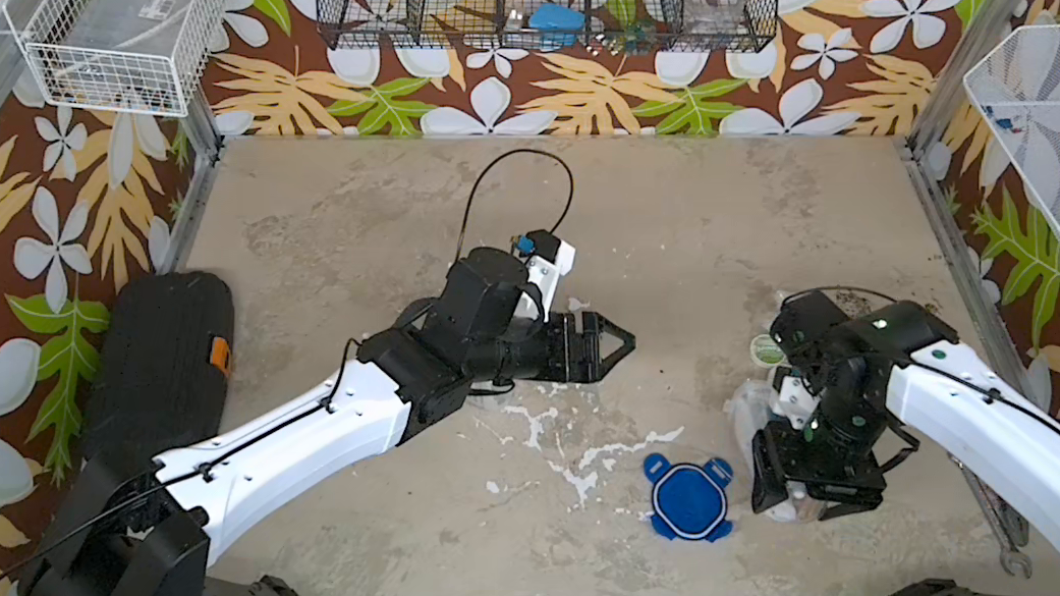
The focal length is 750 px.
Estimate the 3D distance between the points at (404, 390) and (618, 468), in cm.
41.5
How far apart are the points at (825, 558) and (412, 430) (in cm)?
52.8
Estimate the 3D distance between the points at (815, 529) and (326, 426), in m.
0.61
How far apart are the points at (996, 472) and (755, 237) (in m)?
0.63
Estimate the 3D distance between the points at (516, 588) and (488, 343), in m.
0.32
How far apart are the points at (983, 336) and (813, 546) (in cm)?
41.8
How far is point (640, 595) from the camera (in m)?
0.81
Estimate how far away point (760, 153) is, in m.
1.22
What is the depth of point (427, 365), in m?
0.61
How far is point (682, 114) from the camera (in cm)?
124.1
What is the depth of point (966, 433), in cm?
52.0
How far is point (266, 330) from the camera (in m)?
1.01
